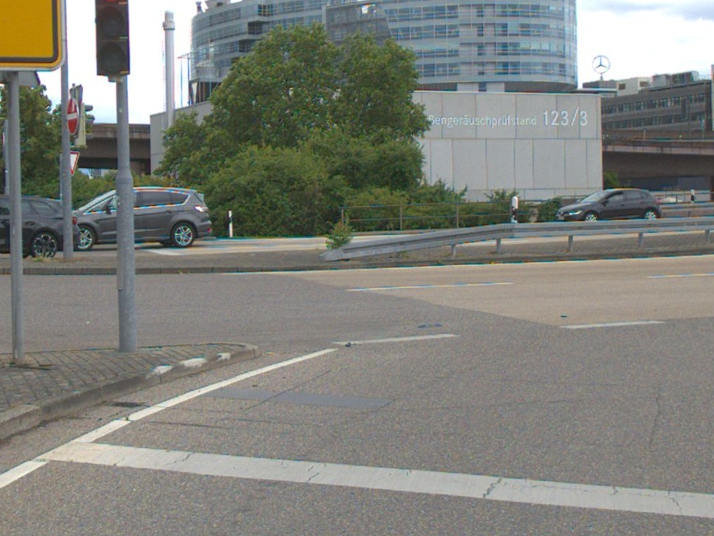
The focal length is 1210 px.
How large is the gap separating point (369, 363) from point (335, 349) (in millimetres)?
1120

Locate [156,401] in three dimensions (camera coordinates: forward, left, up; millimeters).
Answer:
(8814, 1455, -924)

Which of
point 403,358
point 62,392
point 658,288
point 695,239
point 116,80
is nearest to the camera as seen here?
point 62,392

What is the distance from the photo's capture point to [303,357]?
11.6 metres

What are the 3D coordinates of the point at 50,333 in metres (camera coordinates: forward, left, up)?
(13.60, 3.46, -0.71)

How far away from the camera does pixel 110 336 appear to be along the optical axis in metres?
13.4

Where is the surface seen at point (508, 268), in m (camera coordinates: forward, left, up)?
(24.36, -2.99, 0.00)

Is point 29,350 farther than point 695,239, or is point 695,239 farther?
point 695,239

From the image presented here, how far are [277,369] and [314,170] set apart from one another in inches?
1632

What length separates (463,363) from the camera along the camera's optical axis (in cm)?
1122

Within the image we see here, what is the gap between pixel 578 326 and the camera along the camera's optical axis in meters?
14.3

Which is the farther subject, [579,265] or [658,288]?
[579,265]

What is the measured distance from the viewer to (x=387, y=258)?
25.6 meters

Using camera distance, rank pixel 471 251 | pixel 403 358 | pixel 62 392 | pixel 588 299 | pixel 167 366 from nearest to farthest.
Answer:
pixel 62 392, pixel 167 366, pixel 403 358, pixel 588 299, pixel 471 251

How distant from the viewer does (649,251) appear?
2814cm

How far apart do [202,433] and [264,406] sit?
112 cm

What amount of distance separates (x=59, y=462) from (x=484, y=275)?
1635 cm

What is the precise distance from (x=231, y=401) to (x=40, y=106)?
48726 mm

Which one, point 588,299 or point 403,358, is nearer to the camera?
point 403,358

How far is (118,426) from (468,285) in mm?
12830

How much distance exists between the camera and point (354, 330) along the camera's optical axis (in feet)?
46.1

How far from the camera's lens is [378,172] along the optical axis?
5399cm

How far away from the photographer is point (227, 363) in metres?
11.0
